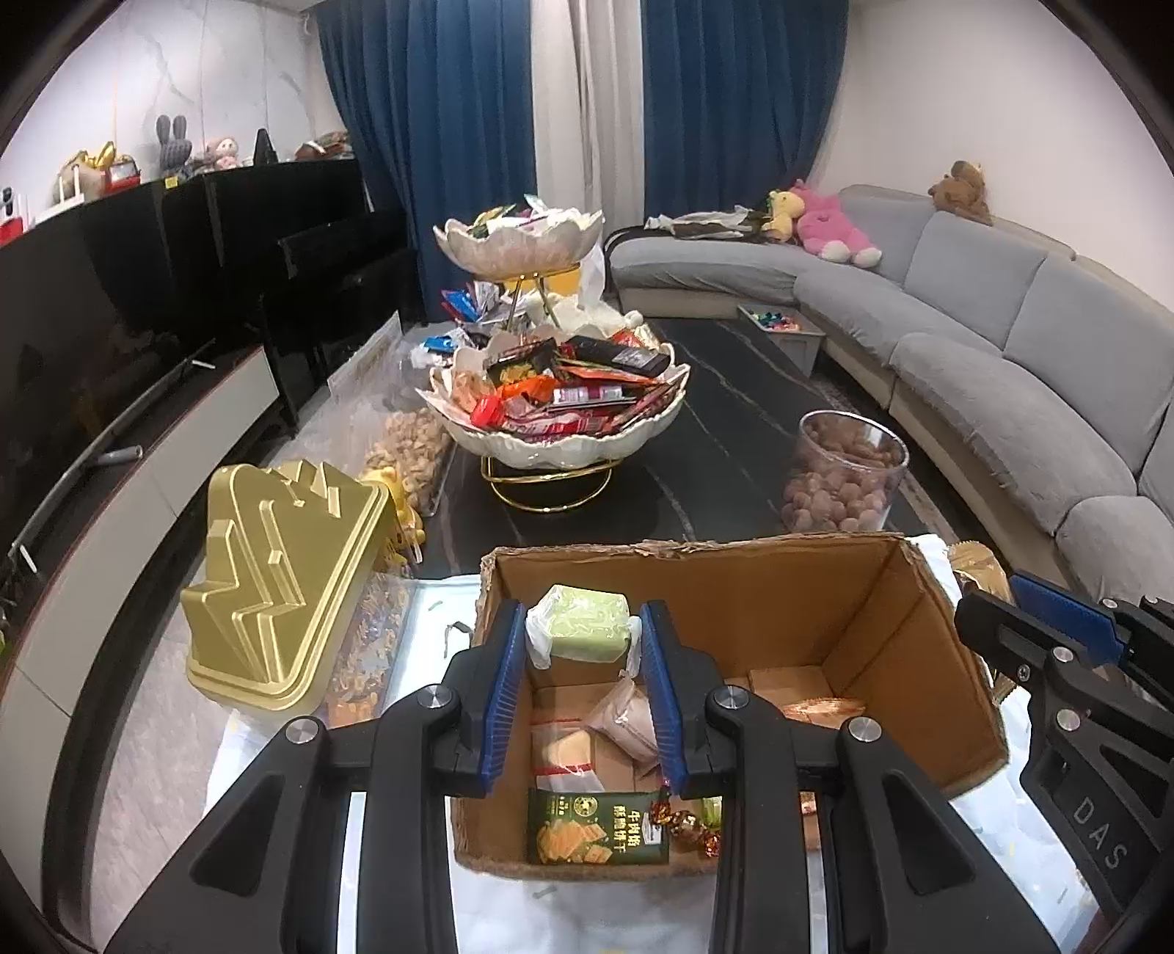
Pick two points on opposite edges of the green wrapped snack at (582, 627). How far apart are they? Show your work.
Actual size ≈ 2.0 cm
Edge pixels: (579, 588), (586, 662)
Size in the image = √((586 − 579)² + (662 − 588)²) = 74 px
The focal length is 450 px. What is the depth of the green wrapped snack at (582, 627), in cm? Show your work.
Depth = focal length × actual size ÷ size in the image = 450 × 2.0 ÷ 74 = 12.2 cm
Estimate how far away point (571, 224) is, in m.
0.396
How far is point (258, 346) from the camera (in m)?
1.218
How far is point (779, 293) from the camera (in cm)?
158.6
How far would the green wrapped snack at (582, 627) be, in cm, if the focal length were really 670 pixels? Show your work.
Depth = focal length × actual size ÷ size in the image = 670 × 2.0 ÷ 74 = 18.1 cm
